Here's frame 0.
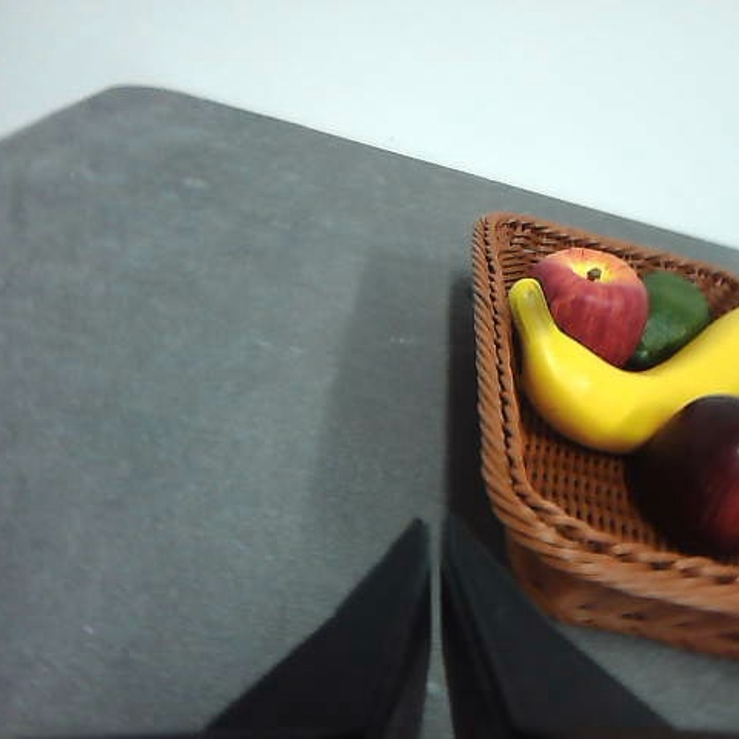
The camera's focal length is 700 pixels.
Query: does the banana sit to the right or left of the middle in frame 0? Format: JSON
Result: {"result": "right"}
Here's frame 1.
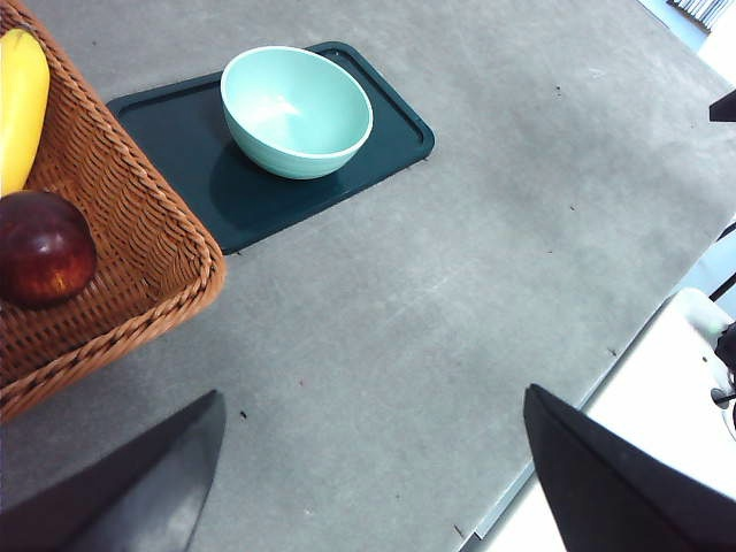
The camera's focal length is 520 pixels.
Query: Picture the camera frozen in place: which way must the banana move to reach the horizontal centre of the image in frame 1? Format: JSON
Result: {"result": "right"}
